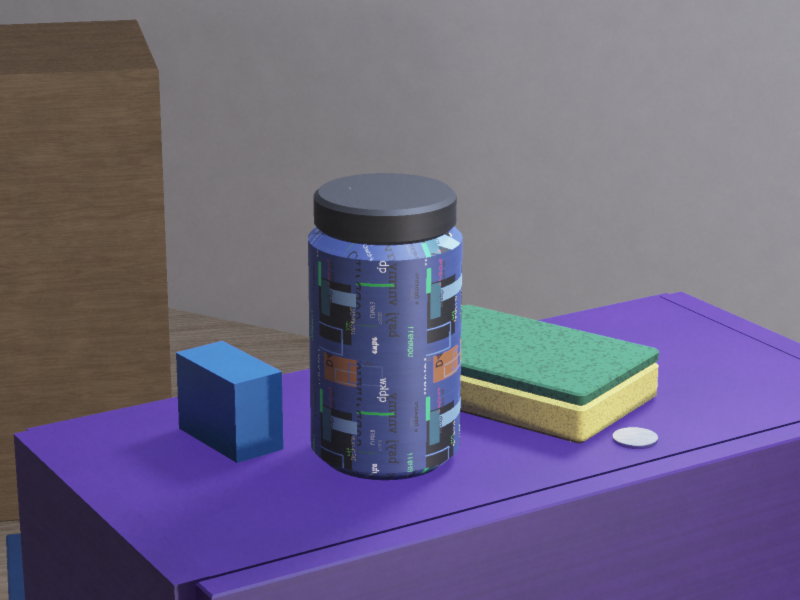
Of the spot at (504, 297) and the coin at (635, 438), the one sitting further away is the spot at (504, 297).
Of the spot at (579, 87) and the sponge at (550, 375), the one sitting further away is the spot at (579, 87).
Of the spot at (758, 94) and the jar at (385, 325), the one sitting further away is the spot at (758, 94).
